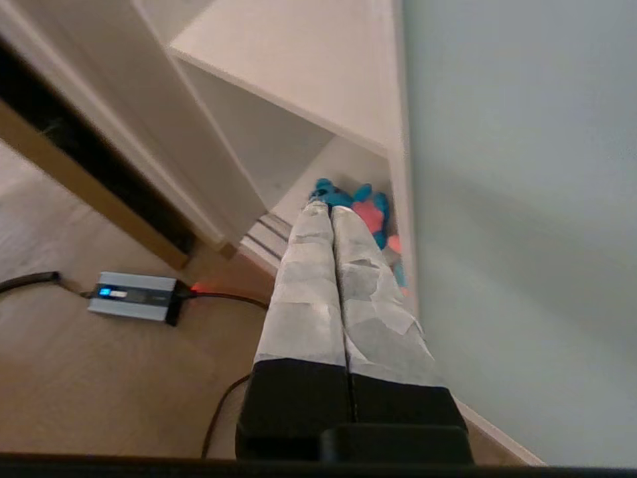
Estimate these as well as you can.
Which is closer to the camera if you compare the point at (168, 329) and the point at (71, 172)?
point at (71, 172)
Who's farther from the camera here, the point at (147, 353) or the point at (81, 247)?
point at (81, 247)
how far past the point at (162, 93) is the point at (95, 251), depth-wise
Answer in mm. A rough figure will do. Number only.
515
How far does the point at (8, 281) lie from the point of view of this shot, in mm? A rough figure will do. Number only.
1150
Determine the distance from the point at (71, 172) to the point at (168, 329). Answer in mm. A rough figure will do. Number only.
448
